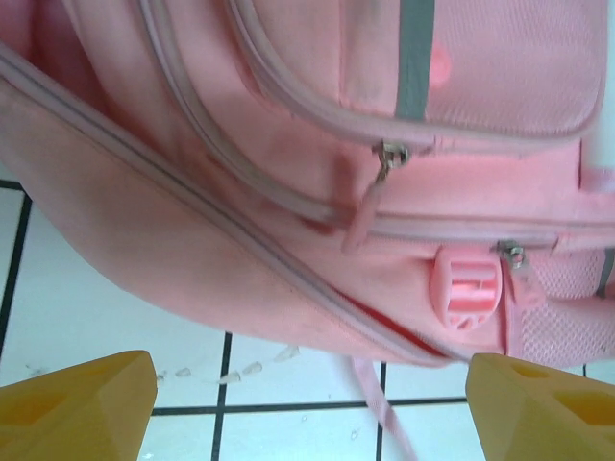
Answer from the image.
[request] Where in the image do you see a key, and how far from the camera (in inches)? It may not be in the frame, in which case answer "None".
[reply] None
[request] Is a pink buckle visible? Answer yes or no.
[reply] Yes.
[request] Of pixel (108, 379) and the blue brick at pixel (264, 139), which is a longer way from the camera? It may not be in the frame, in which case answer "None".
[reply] None
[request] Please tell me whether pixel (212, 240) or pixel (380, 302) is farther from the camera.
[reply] Pixel (380, 302).
